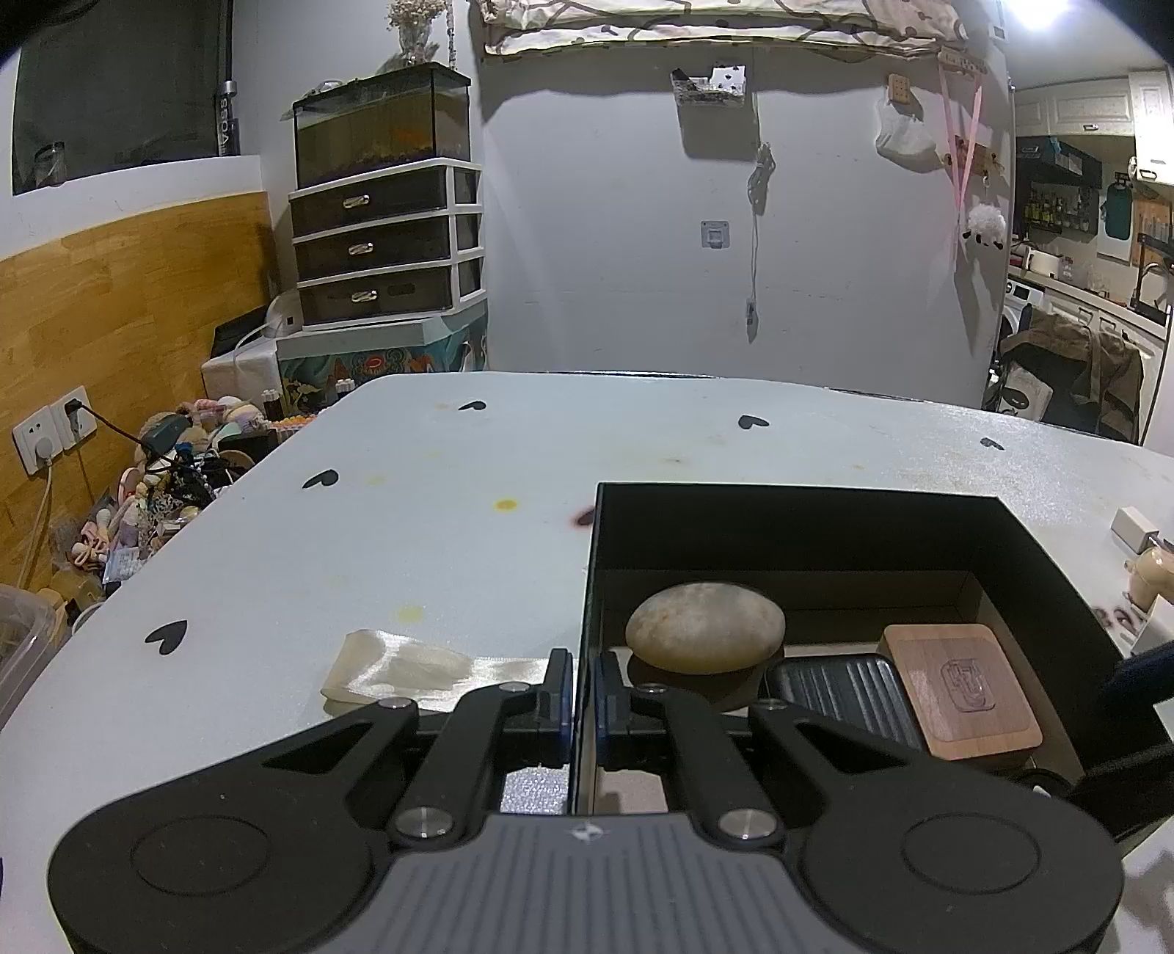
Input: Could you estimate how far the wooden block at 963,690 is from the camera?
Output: Close to 0.180 m.
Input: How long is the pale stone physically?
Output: I make the pale stone about 0.065 m.
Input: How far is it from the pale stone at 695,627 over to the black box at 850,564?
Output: I'd say 0.088 m.
